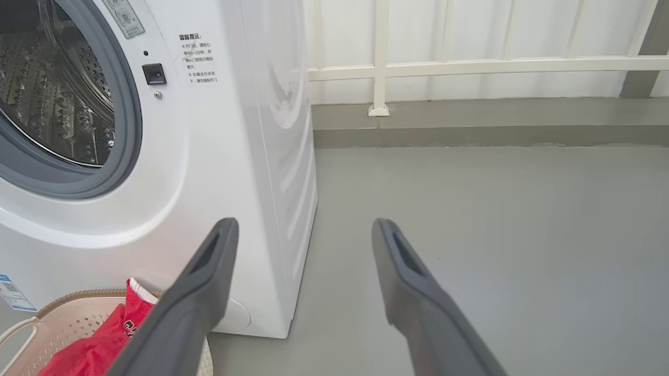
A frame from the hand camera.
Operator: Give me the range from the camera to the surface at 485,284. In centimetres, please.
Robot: 66.6 centimeters
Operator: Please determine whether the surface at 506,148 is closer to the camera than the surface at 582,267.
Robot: no
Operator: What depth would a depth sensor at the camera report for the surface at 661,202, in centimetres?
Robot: 83.9 centimeters
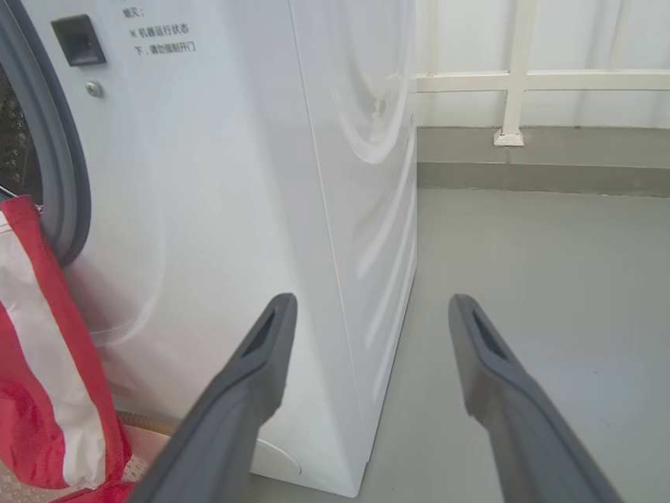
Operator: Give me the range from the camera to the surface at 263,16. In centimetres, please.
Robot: 15.6 centimeters
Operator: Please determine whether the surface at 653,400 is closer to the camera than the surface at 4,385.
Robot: no
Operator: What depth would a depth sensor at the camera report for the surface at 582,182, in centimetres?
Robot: 81.8 centimeters
